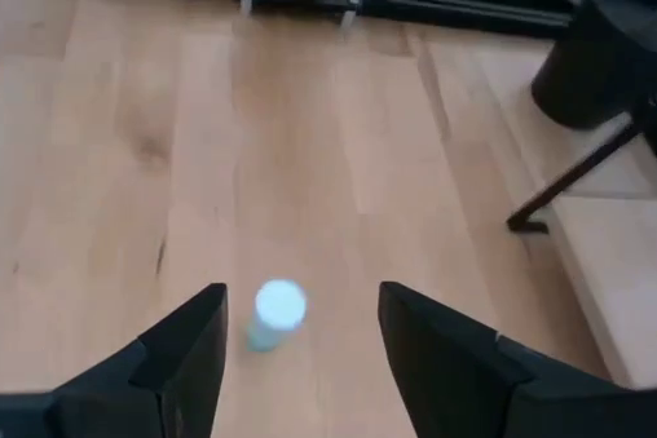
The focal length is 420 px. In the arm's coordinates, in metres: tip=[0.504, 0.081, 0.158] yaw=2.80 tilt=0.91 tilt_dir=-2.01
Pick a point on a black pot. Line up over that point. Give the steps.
Black pot: pixel (616, 60)
Where the gripper would land: (254, 403)
Offset right in the picture ≈ 0.296 m
Offset up in the picture ≈ 0.269 m
Picture right, in the arm's axes = (cos(yaw), sin(yaw)) = (cos(2.80), sin(2.80)) = (-0.942, 0.335)
Picture up, in the arm's axes = (-sin(yaw), cos(yaw)) = (-0.335, -0.942)
Move = offset right × picture right + offset up × picture up = 0.296 × (-0.942, 0.335) + 0.269 × (-0.335, -0.942) = (-0.369, -0.154) m
Target = tip + move = (0.504, 0.081) + (-0.369, -0.154) = (0.135, -0.073) m
Distance to move = √((-0.369)² + (-0.154)²) = 0.400 m
Already lined up (within 0.02 m)? 0.400 ≥ 0.02, so no
